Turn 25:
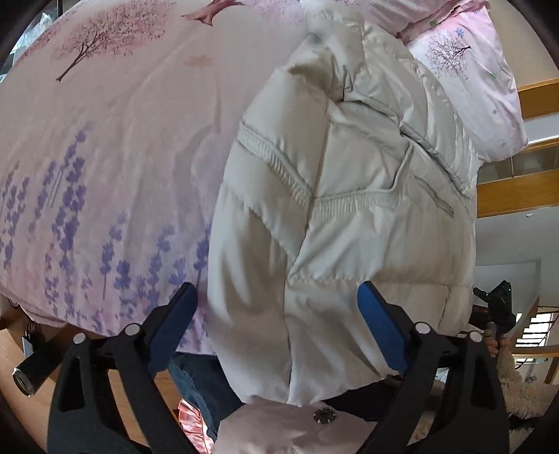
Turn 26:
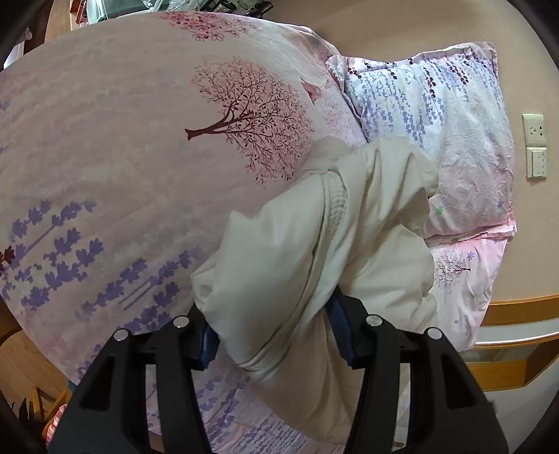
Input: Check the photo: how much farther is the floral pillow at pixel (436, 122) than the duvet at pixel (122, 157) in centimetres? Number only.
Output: 18.1
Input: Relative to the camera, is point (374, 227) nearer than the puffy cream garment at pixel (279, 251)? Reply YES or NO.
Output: NO
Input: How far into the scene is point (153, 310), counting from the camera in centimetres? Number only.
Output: 10.7
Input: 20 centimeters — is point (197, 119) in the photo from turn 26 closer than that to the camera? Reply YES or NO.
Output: YES
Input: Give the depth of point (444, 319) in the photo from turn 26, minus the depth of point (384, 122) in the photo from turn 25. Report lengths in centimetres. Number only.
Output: 32.3
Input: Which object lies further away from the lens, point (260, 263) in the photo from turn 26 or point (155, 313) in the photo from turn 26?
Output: point (155, 313) in the photo from turn 26
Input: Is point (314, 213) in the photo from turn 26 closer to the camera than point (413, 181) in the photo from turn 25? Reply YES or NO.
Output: YES
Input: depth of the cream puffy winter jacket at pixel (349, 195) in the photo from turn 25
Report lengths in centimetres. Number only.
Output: 11.9
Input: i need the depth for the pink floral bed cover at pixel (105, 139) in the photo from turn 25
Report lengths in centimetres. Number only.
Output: 8.8
